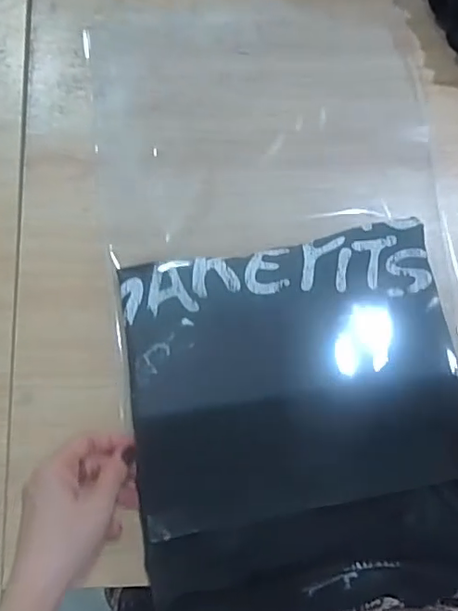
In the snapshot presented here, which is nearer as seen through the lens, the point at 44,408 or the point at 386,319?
the point at 386,319

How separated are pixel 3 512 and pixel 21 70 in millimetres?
398

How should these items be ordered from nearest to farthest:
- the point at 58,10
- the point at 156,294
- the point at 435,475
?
the point at 435,475
the point at 156,294
the point at 58,10

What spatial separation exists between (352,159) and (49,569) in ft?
1.329

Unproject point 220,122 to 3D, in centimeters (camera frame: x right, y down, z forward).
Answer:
(-0.6, -16.9, 50.8)

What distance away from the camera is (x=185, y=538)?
42.4cm

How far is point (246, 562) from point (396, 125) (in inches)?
15.52

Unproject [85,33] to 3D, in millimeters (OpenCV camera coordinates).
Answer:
(-134, -260, 542)

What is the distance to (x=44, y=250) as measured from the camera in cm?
50.7

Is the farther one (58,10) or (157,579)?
(58,10)

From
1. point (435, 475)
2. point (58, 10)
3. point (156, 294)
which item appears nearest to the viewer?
point (435, 475)

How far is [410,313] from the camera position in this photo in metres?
0.442

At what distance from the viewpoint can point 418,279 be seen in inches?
17.60

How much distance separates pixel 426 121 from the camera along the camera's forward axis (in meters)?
0.478

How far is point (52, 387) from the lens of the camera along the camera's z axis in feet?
1.610

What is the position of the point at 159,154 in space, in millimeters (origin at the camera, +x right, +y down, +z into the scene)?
(-61, -138, 508)

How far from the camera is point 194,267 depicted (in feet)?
1.515

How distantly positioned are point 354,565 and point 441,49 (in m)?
0.461

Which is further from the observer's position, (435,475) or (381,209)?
(381,209)

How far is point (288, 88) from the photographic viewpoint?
0.506 m

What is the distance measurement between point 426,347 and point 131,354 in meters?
0.243

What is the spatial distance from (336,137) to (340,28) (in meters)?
0.107

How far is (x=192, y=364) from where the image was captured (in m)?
0.450
